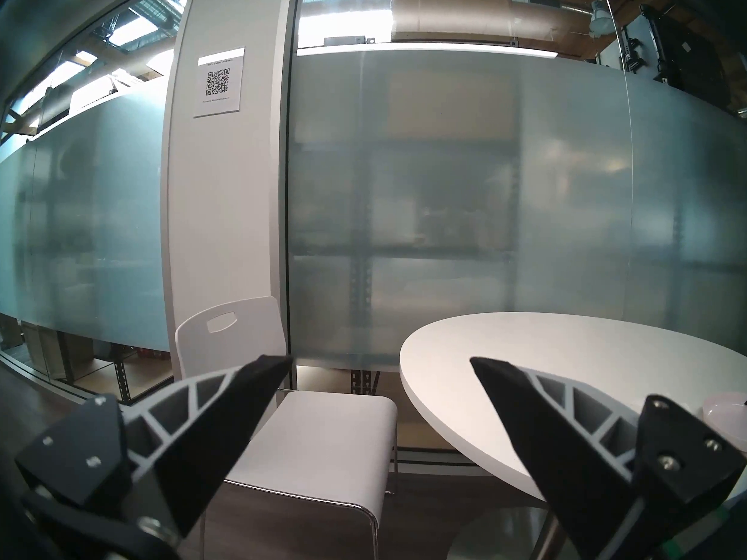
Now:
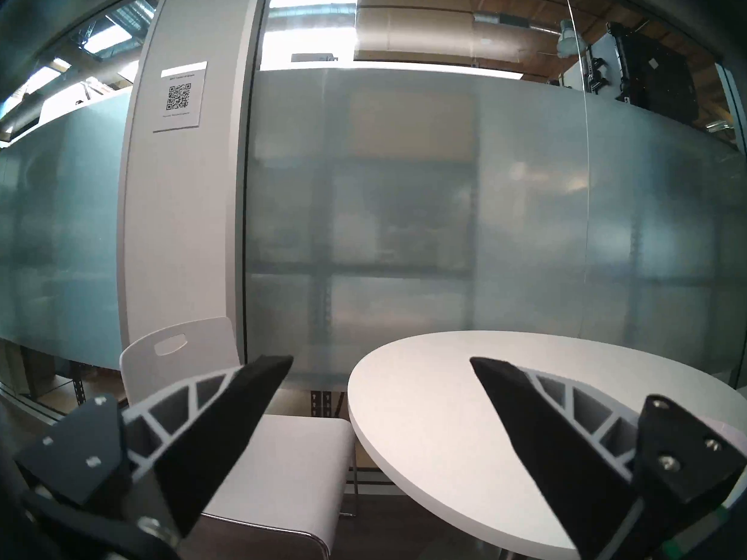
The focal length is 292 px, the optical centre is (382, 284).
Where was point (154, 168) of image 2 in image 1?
[196, 154]
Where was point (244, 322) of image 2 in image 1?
[286, 304]
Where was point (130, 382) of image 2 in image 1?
[184, 357]
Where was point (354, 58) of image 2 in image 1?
[392, 39]
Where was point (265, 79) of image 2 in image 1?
[302, 63]
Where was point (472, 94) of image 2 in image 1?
[512, 73]
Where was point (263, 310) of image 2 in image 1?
[305, 292]
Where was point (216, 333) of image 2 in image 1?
[263, 312]
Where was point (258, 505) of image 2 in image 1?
[308, 478]
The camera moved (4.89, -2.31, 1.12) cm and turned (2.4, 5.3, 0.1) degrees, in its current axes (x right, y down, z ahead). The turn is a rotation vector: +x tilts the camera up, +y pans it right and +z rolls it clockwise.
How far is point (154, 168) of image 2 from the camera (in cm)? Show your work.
Same point in image 1: (196, 154)
Lens distortion: too large to triangulate
Estimated depth ≈ 102.0 cm
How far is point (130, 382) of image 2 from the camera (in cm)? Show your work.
Same point in image 1: (184, 357)
Lens distortion: too large to triangulate
Estimated depth ≈ 52.0 cm
